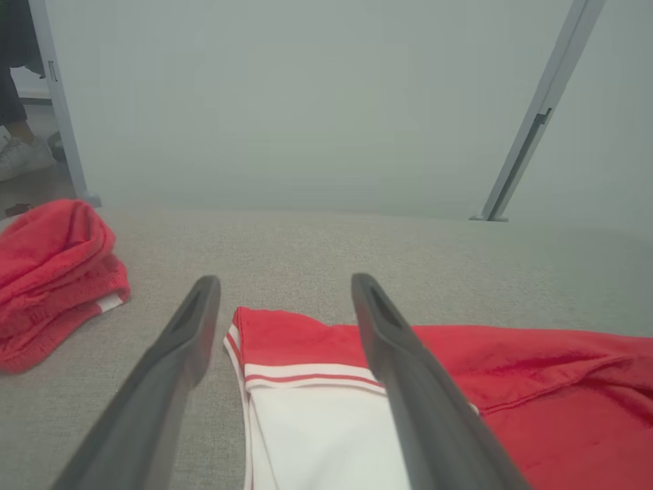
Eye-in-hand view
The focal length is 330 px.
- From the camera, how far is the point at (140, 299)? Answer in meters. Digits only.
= 0.278
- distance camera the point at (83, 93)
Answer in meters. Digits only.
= 0.604
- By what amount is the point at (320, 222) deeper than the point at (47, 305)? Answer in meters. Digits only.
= 0.238
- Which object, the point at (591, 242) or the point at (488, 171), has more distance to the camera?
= point at (488, 171)
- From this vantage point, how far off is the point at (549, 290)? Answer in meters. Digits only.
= 0.384
